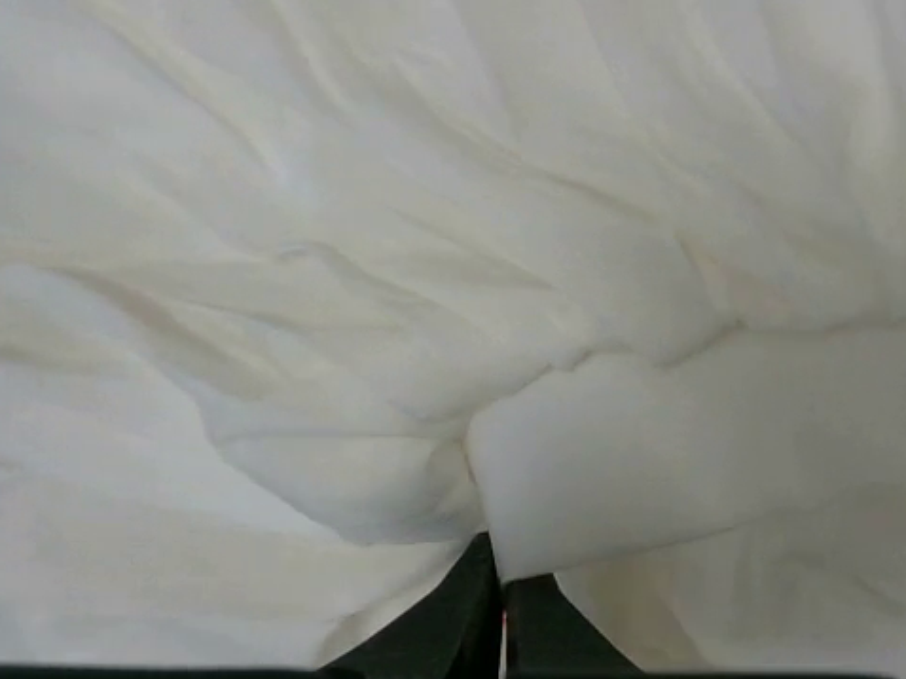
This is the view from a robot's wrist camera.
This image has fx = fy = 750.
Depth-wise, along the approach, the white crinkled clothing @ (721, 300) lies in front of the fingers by 4.0 cm.
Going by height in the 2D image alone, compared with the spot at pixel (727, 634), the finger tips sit higher.
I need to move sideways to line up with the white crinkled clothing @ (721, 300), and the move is 4.3 cm right.
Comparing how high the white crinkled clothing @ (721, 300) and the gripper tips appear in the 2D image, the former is higher.
